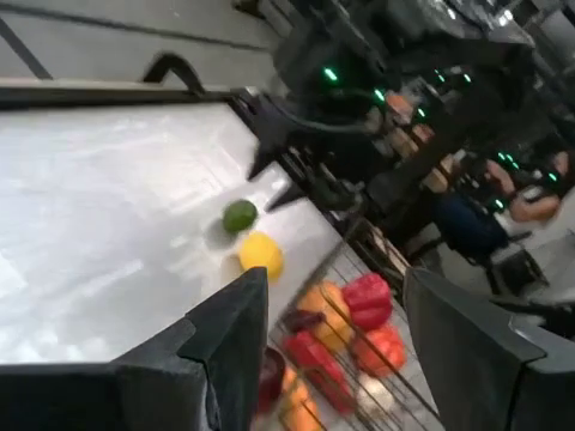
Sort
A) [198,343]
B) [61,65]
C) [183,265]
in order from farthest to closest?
[61,65] > [183,265] > [198,343]

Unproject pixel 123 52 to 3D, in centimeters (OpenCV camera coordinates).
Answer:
(-95.5, -95.8, 230.3)

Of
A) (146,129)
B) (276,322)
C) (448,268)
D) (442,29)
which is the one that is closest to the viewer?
(442,29)

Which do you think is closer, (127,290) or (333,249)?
(127,290)

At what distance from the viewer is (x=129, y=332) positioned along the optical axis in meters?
0.362

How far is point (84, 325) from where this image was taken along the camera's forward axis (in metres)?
0.339

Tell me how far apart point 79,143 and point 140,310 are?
0.220 metres

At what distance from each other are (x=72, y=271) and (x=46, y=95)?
0.226 meters

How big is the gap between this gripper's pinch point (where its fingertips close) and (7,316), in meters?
0.308

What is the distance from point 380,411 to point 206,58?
303.3cm

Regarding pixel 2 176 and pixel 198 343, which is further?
pixel 2 176

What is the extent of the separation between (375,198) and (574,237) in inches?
162.58

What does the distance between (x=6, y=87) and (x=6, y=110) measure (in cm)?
2.4

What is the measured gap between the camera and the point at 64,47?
1.945 meters

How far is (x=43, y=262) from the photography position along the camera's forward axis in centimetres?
34.9

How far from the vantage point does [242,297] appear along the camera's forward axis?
84 mm

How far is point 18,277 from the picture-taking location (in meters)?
0.328

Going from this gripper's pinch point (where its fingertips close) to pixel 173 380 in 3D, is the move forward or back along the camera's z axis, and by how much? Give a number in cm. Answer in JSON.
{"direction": "back", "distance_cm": 6.1}

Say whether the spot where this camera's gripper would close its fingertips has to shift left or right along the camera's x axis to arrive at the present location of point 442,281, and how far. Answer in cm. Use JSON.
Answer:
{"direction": "right", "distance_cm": 2.3}

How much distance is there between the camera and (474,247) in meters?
2.343

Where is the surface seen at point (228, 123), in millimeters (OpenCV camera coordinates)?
(-111, -173, 740)

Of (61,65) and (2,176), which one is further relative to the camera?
(61,65)

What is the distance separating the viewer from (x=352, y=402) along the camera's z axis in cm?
48.3

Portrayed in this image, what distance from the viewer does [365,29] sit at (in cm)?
34.5

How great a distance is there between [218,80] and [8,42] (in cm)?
141.9

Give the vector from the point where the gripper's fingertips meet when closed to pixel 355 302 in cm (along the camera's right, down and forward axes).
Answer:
(7.5, 9.3, 39.3)

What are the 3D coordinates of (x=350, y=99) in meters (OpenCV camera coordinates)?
(0.062, -0.112, 0.377)
